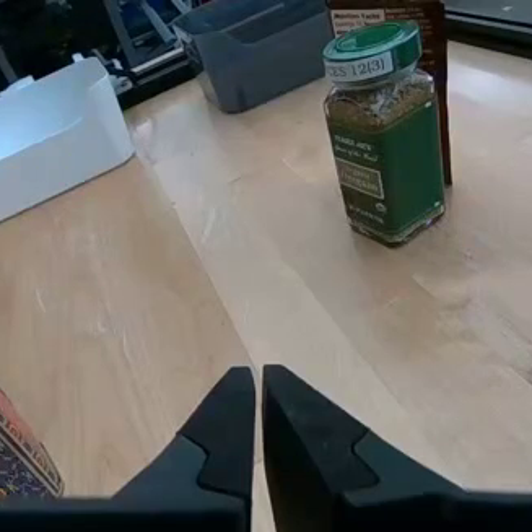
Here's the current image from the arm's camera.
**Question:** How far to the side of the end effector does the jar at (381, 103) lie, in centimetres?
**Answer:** 6.8 cm to the right

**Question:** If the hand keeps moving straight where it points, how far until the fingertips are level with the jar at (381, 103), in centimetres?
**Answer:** 15.2 cm

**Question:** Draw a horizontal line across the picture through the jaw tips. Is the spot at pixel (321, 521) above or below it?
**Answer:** below

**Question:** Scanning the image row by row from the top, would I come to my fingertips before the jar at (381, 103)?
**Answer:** no

